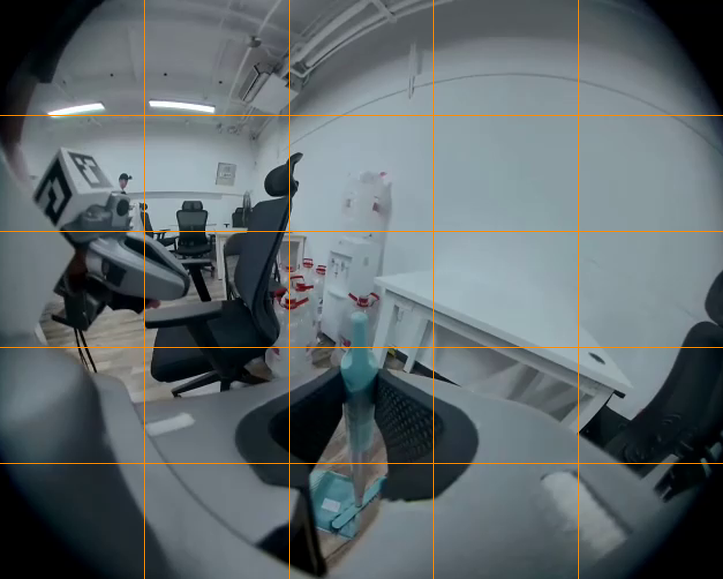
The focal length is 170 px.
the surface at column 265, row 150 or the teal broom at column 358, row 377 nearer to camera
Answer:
The teal broom at column 358, row 377 is closer.
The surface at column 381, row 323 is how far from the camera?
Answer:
Estimated at 0.676 metres.
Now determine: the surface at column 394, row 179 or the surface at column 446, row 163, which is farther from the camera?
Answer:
I think the surface at column 394, row 179.
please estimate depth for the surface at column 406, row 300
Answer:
Maybe 0.572 metres.
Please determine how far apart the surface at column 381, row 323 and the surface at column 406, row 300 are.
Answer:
0.160 metres or so.
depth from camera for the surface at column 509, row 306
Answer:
Close to 0.546 metres.
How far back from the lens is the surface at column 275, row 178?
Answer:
Around 0.698 metres.
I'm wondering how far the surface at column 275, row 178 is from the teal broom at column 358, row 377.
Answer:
Looks like 0.934 metres.
